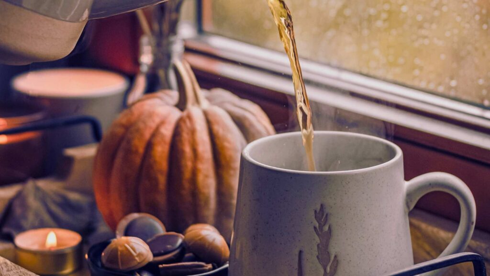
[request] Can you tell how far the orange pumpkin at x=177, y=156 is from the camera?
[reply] 22.9 inches
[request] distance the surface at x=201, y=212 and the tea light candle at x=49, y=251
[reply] 3.8 inches
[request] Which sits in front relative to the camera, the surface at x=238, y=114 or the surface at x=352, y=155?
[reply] the surface at x=352, y=155
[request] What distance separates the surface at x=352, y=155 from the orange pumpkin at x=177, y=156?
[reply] 5.5 inches
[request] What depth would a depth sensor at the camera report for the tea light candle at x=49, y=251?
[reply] 21.7 inches
